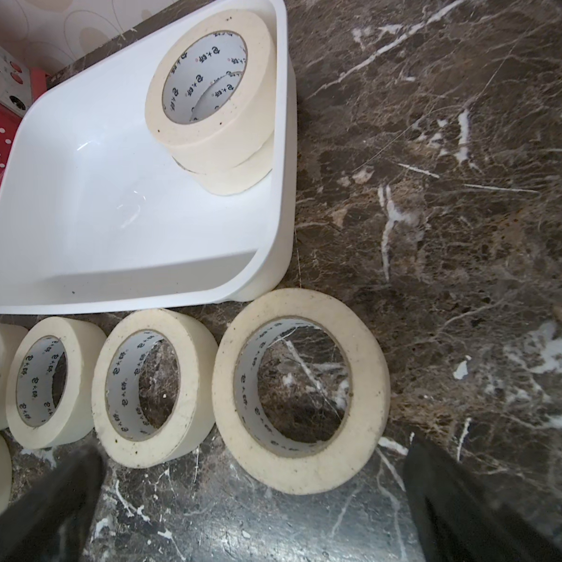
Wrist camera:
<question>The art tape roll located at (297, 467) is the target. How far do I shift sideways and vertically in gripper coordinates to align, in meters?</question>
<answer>0.023 m to the right and 0.088 m down.</answer>
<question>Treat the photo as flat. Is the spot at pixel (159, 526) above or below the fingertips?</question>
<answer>Below.</answer>
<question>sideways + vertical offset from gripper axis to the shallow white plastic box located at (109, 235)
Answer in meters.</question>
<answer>0.174 m to the left and 0.033 m down.</answer>
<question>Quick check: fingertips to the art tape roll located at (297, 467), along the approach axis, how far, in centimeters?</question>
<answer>5.8 cm.</answer>
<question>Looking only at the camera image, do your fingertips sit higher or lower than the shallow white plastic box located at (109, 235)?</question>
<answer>Lower.</answer>
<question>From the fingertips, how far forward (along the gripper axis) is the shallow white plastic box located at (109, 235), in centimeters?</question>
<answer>28.6 cm.</answer>
